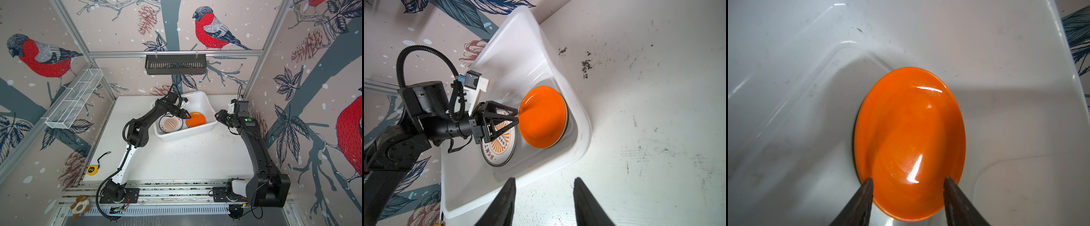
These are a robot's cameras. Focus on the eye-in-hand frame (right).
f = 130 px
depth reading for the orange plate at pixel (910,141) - 146 millimeters
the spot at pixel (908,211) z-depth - 122 millimeters
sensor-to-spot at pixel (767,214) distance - 91 millimeters
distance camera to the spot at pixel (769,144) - 98 millimeters
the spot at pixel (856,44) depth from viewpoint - 151 millimeters
